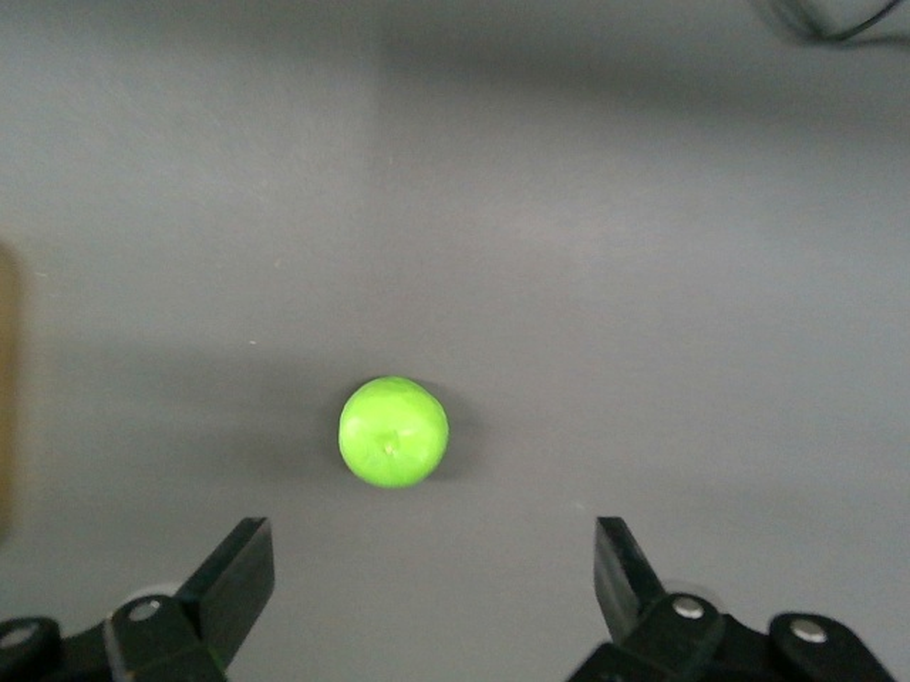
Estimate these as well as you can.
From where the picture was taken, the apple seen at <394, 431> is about 36.2 cm away.
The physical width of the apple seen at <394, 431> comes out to 7.8 cm.
